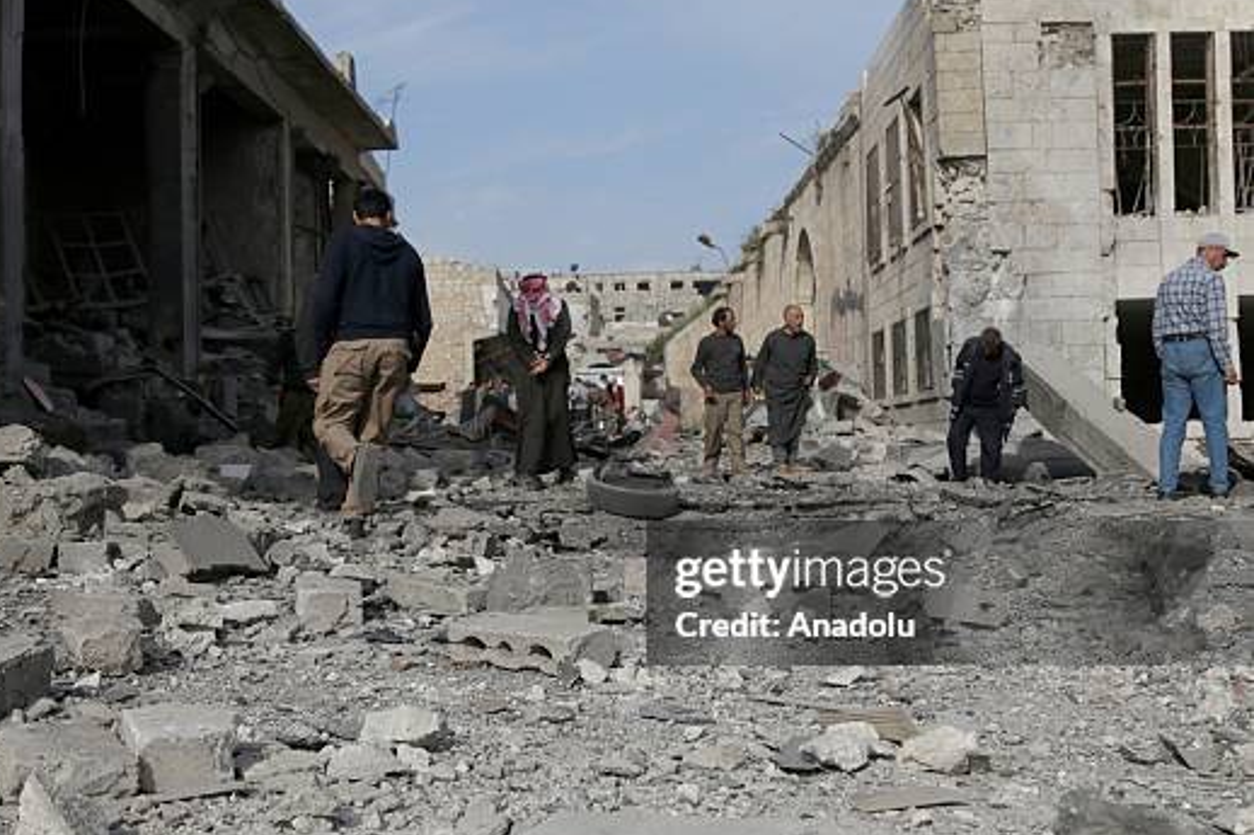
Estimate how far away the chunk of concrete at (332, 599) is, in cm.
482.0
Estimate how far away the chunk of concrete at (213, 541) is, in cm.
556.2
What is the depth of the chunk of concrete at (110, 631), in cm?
410.9
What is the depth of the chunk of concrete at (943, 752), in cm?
313.3
